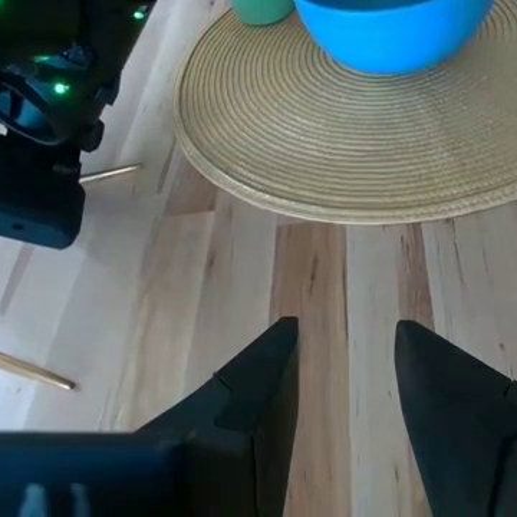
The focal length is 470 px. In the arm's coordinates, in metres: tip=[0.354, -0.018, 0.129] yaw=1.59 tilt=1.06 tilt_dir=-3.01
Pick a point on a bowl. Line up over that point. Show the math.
Bowl: pixel (385, 36)
Going straight down, the gripper lands at: (392, 486)
Error right in the image ≈ 0.028 m
Error up in the image ≈ 0.249 m
Image right, in the arm's axes = (cos(yaw), sin(yaw)) = (cos(1.59), sin(1.59)) = (-0.019, 1.000)
Image up, in the arm's axes = (-sin(yaw), cos(yaw)) = (-1.000, -0.019)
Move = error right * image right + error up * image up = 0.028 * (-0.019, 1.000) + 0.249 * (-1.000, -0.019) = (-0.250, 0.023) m
New position = tip + move = (0.354, -0.018) + (-0.250, 0.023) = (0.104, 0.005) m
Length of the move = sqrt((-0.250)^2 + 0.023^2) = 0.251 m
Already lined up (within 0.02 m)? 0.251 >= 0.02, so no
